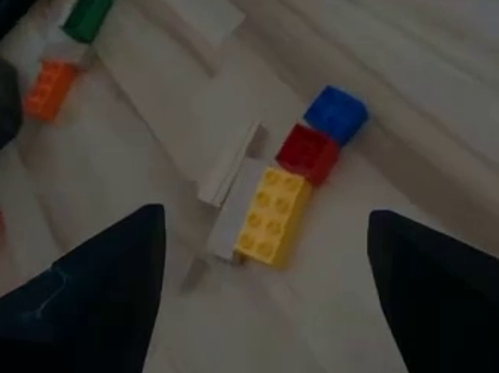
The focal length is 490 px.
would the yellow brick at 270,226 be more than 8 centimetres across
No
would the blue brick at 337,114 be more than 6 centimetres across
No
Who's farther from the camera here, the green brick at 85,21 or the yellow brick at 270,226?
The green brick
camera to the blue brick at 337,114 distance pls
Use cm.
About 35 centimetres
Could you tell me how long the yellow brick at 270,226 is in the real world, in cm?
About 6 centimetres
